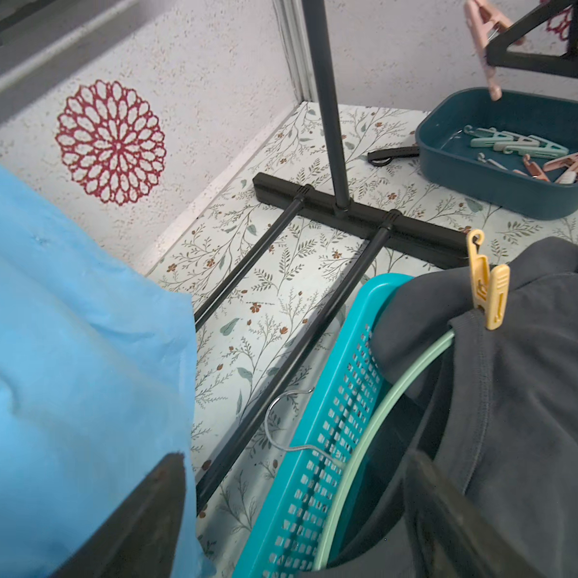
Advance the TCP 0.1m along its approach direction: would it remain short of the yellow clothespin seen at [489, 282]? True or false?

true

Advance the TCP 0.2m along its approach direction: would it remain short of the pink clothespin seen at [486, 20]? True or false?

true

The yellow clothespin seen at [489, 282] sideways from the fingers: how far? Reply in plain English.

The lateral shift required before the jaws line up with the yellow clothespin seen at [489, 282] is 0.134m right.

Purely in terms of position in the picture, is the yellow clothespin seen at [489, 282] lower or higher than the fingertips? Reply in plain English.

The yellow clothespin seen at [489, 282] is higher in the picture.

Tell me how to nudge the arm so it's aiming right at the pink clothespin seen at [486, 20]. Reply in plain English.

The in-plane displacement between the gripper axis and the pink clothespin seen at [486, 20] amounts to 0.156m right and 0.152m up.

